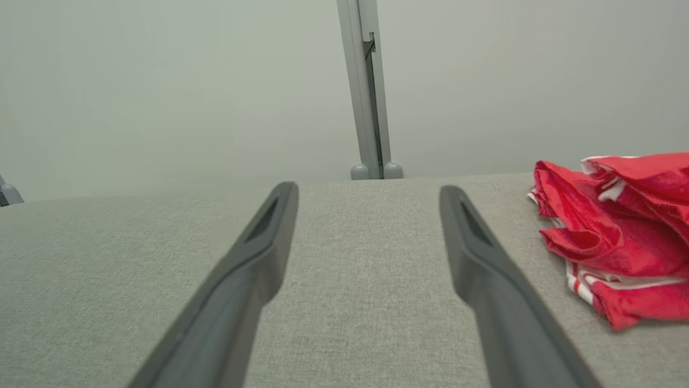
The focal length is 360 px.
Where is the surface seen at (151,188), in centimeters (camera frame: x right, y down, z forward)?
(-47.0, -1.6, 91.9)

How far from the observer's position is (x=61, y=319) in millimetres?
317

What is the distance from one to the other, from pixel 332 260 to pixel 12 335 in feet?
0.876

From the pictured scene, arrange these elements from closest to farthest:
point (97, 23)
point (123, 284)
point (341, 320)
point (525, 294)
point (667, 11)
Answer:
1. point (525, 294)
2. point (341, 320)
3. point (123, 284)
4. point (667, 11)
5. point (97, 23)

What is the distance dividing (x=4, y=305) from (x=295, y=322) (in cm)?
28.5

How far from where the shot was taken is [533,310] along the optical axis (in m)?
0.066

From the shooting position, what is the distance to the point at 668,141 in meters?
0.617

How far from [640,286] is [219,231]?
0.376 metres

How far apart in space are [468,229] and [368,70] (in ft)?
2.122

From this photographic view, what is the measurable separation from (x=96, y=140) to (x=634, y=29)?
1.128 metres

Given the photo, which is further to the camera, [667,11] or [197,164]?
[197,164]

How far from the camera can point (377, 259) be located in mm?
316

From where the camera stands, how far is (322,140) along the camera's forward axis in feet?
2.497

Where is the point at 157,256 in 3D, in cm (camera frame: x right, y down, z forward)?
(-18.4, 6.1, 37.5)

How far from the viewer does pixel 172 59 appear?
73.6cm

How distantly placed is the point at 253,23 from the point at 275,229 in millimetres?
677

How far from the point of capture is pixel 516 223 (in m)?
0.330

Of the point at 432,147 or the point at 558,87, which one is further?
the point at 432,147

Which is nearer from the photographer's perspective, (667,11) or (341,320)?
(341,320)

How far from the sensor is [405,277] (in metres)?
0.291

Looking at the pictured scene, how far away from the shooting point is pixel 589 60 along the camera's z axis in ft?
1.893

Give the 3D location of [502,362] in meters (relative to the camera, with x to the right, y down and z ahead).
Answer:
(0.028, 0.030, 0.063)

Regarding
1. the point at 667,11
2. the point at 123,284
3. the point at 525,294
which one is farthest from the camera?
the point at 667,11
